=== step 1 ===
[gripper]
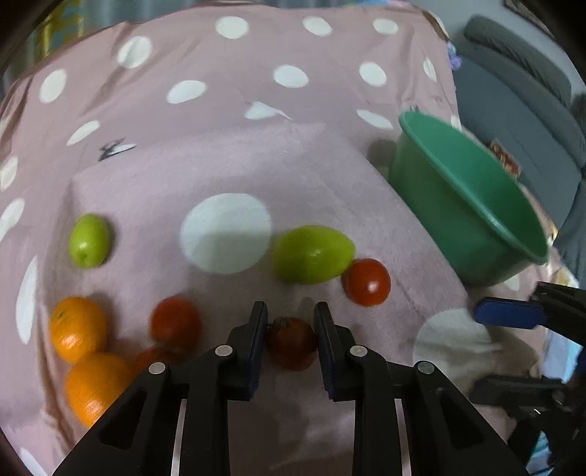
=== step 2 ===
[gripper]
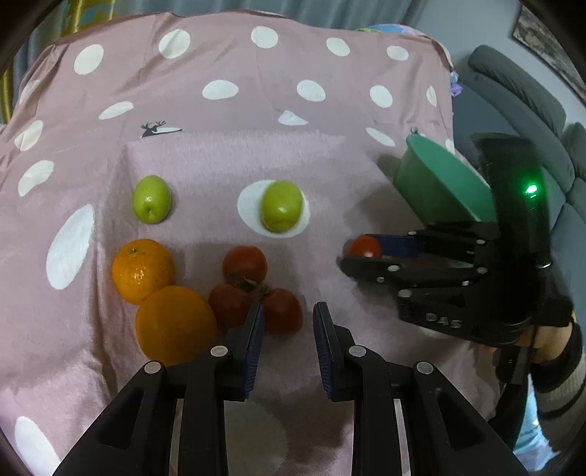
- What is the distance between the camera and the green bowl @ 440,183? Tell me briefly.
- About 16.8 centimetres from the camera.
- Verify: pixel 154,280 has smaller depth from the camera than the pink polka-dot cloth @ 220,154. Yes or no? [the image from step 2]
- Yes
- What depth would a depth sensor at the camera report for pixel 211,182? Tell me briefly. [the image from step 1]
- Somewhere near 17.8 centimetres.
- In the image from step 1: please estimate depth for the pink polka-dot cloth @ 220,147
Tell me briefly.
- 18.1 centimetres from the camera.
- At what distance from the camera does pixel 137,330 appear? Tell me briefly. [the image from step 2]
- Maybe 8.9 centimetres.
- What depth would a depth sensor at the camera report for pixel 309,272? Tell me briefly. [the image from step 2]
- It's 17.3 centimetres away.
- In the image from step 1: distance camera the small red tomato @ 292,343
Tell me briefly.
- 10.3 centimetres from the camera.
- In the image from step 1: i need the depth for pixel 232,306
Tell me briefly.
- It's roughly 13.0 centimetres from the lens.
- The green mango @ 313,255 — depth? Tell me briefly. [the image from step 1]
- That's 12.1 centimetres.
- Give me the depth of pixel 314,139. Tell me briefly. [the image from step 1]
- I'd estimate 20.3 centimetres.
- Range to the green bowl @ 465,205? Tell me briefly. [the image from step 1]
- Maybe 10.8 centimetres.
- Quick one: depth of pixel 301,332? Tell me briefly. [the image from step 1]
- Roughly 10.6 centimetres.
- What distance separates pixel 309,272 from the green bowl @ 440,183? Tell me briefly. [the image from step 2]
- ~14.6 centimetres
